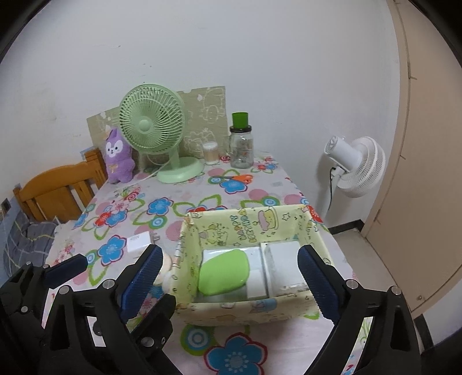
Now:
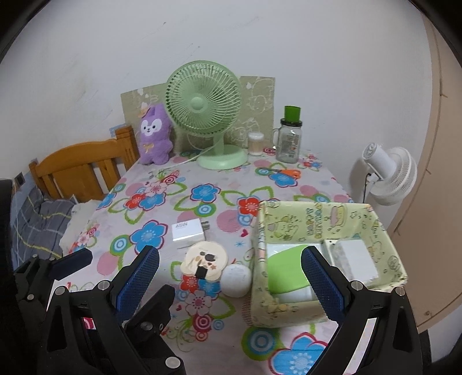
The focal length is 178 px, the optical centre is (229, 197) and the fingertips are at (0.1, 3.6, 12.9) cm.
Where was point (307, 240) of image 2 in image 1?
[242, 244]
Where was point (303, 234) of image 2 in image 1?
[235, 239]
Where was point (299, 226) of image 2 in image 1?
[228, 232]
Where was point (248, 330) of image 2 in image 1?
[186, 327]
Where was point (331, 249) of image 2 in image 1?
[265, 253]
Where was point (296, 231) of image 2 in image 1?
[227, 237]
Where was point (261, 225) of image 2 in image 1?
[180, 235]
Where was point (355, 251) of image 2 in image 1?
[285, 254]
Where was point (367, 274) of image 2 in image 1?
[297, 277]
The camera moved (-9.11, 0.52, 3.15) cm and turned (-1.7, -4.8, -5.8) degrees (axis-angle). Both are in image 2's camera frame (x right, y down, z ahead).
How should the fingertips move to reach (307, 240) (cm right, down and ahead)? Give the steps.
Match in image 1: (242, 244)
Lens distortion: too large to triangulate
Depth: about 27.6 cm
Right of the camera: about 13.1 cm
Down from the camera: about 7.2 cm
Offset = (right, down, depth) - fingertips = (13.1, 7.2, 27.6) - (0.1, 3.6, 12.9) = (13.0, 3.6, 14.7) cm
Between the fingers? no
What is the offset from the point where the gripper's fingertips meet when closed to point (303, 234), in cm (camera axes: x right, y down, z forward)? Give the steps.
Match in image 1: (235, 239)
Lens distortion: too large to triangulate
Depth: about 26.8 cm
Right of the camera: about 12.0 cm
Down from the camera: about 5.9 cm
Offset = (right, down, depth) - fingertips = (12.0, 5.9, 26.8) - (0.1, 3.6, 12.9) = (11.9, 2.3, 13.9) cm
Between the fingers? no
